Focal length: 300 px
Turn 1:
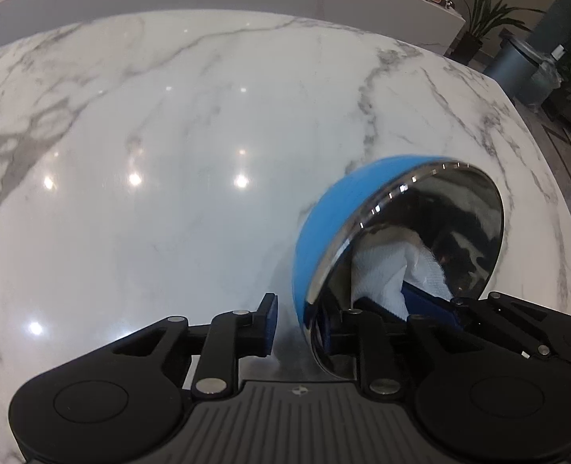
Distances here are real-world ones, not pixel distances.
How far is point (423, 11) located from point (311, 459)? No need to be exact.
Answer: 1.61 m
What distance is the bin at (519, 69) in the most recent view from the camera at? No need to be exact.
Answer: 1.07 m
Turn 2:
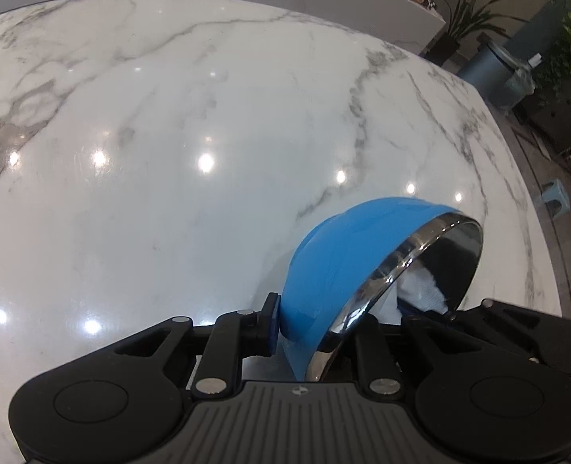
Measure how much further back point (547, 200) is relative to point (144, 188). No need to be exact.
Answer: 1.18 m
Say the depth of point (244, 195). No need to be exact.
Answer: 0.21 m
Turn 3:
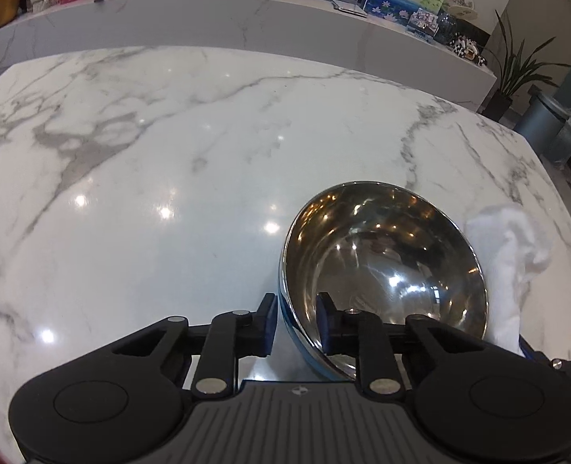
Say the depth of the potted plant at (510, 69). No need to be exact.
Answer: 1.12 m
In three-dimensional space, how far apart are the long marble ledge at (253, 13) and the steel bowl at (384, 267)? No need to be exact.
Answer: 1.31 m
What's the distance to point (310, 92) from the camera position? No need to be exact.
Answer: 0.36 m
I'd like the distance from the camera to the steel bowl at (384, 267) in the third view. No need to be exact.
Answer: 0.18 m
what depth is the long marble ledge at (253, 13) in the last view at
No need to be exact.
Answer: 1.03 m
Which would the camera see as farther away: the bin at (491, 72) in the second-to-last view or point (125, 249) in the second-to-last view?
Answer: the bin at (491, 72) in the second-to-last view
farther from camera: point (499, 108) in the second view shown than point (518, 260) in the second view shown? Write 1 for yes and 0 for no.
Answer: 1
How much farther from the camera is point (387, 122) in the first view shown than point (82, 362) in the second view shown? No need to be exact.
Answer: 0.23 m
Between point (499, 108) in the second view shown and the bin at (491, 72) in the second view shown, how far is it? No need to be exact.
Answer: 0.53 m
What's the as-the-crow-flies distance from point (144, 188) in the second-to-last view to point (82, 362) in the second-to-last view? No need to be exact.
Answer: 0.15 m
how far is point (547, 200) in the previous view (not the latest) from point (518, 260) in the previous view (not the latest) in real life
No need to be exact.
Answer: 1.76 m
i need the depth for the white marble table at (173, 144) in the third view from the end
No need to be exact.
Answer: 0.22 m
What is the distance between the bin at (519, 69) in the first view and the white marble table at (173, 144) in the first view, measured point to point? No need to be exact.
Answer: 1.83 m
